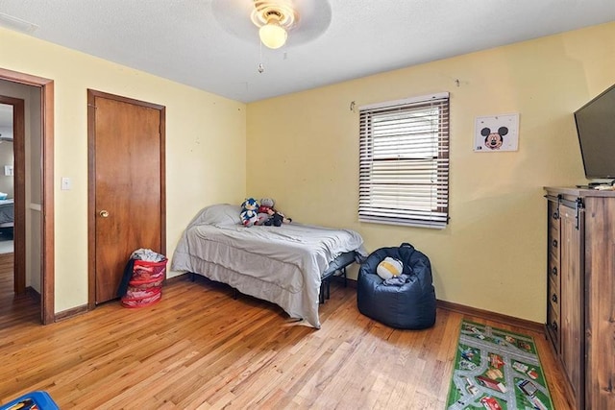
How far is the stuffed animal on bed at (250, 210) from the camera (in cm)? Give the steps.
Opposite edges: (251, 197), (247, 226)
Real span ~ 36.4 cm
Span in the image = sqrt((251 - 247)**2 + (226 - 197)**2) = 29 px
Focal length ~ 290 px
Distance from the camera = focal length * real span / span in the image = 290 * 36.4 / 29 = 364.0 cm
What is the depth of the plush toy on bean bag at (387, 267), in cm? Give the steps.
Opposite edges: (376, 268), (403, 268)
Real span ~ 25.3 cm
Span in the image = 403 - 376 = 27 px
Distance from the camera = focal length * real span / span in the image = 290 * 25.3 / 27 = 271.7 cm
